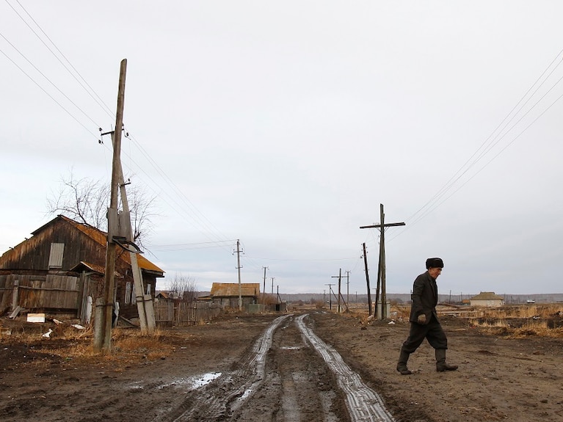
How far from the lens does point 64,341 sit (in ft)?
47.5

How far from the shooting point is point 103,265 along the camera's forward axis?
33234 millimetres

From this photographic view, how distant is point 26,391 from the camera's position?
23.1ft

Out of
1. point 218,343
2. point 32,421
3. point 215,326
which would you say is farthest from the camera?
point 215,326

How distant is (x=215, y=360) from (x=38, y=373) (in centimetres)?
401

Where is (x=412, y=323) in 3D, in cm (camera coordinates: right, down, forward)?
(213, 182, 799)

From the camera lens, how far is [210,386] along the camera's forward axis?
7.93 metres

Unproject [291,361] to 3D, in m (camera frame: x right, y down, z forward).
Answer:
(0.22, 3.41, 11.20)

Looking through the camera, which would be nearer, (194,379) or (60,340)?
(194,379)

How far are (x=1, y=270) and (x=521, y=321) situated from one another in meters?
32.4

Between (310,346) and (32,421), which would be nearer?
(32,421)

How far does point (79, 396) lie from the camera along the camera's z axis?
6803 millimetres

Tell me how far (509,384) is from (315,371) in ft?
12.0

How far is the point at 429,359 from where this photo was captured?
33.1 feet

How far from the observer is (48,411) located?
5885mm

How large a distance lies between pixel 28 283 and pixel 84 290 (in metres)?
2.22

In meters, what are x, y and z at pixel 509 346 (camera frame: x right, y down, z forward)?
(6.36, 3.78, 13.65)

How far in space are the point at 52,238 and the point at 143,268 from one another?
250 inches

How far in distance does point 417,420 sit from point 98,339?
8.78 metres

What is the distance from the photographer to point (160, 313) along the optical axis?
26898 mm

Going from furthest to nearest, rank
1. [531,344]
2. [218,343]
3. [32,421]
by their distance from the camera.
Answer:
[218,343]
[531,344]
[32,421]

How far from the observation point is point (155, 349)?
13.6 meters

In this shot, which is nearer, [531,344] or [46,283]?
[531,344]
